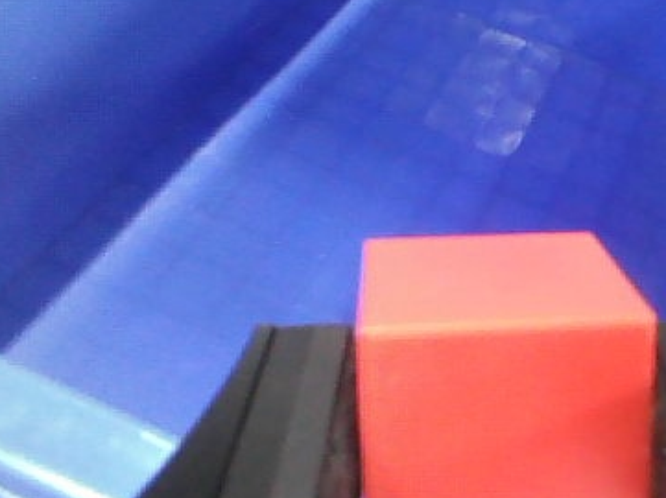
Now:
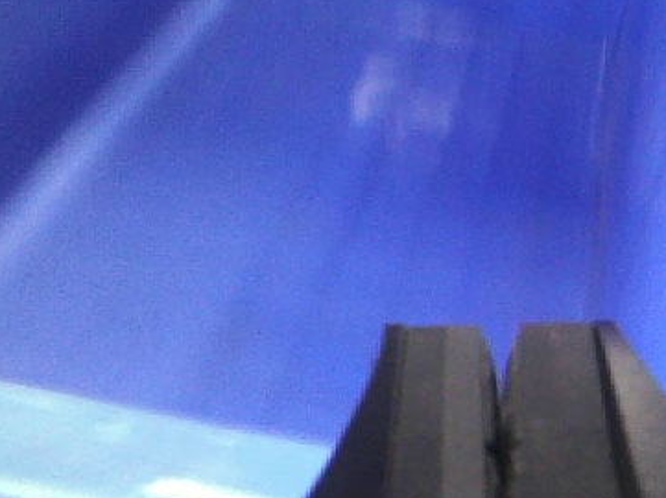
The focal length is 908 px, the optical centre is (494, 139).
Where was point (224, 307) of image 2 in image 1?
[341, 310]
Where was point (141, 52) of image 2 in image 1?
[294, 40]
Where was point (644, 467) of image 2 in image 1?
on the gripper
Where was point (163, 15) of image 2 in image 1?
[318, 6]
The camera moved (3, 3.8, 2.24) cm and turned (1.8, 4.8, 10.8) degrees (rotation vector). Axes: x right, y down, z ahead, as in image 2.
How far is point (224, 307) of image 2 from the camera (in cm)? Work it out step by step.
Same point in image 1: (341, 310)
Lens distortion: small
Without the rotation = (341, 310) rotated by (-1.8, -4.8, -10.8) degrees = (299, 376)
Parallax in x = 299 - 224 = 75 px
Pixels from centre = 299 - 494 = -195 px
Depth = (focal length × move right - pixels from centre × move ahead) / parallax = (908 × 3 - (-195) × 2.24) / 75 = (2724 - (-436.8)) / 75 = 3160.8 / 75 = 42.1 cm
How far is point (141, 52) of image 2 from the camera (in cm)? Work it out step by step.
Same point in image 1: (294, 40)
Lens distortion: small
Without the rotation = (294, 40) rotated by (-1.8, -4.8, -10.8) degrees = (201, 114)
Parallax in y = 114 - 52 = 62 px
Pixels from centre = 114 - 139 = -25 px
Depth = (focal length × move down - pixels from centre × move ahead) / parallax = (908 × 3.8 - (-25) × 2.24) / 62 = (3450.4 - (-56)) / 62 = 3506.4 / 62 = 56.6 cm
